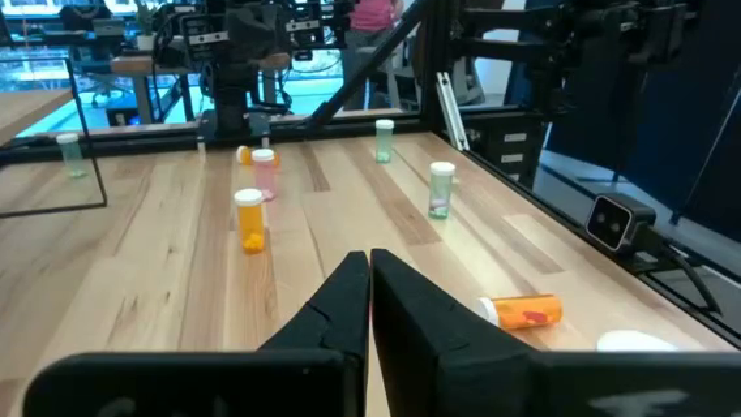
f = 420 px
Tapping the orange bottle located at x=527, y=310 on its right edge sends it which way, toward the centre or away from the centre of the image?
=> Toward the centre
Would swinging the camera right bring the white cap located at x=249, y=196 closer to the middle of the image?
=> No
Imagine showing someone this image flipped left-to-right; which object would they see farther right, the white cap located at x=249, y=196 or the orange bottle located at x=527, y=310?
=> The white cap
